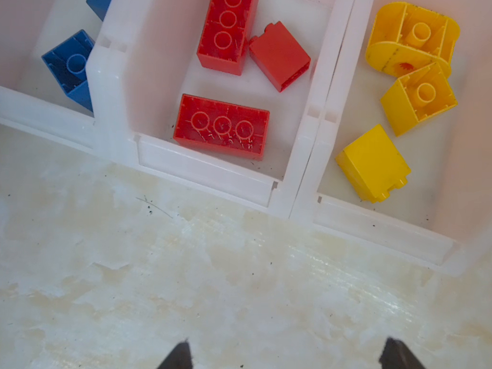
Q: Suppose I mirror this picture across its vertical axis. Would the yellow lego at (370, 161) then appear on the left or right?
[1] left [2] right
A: 1
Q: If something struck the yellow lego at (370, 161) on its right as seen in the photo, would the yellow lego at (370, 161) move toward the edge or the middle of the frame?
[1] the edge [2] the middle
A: 2
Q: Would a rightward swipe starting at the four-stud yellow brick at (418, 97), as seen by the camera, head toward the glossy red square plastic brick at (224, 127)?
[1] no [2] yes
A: 1
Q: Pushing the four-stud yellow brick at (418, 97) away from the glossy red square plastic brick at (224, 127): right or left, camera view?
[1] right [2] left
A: 1
